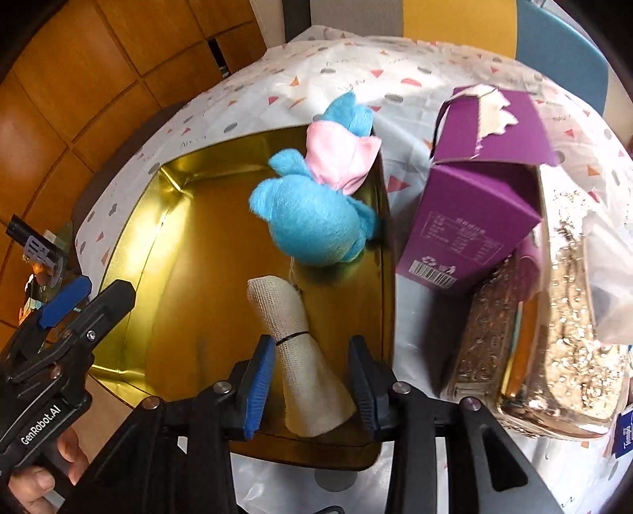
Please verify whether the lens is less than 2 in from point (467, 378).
No.

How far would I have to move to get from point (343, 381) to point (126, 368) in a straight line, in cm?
approx 24.0 cm

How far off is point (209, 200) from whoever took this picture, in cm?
Looks like 27.3 cm.

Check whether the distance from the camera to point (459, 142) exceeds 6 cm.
Yes.

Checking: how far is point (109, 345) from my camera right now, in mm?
About 194 mm from the camera.

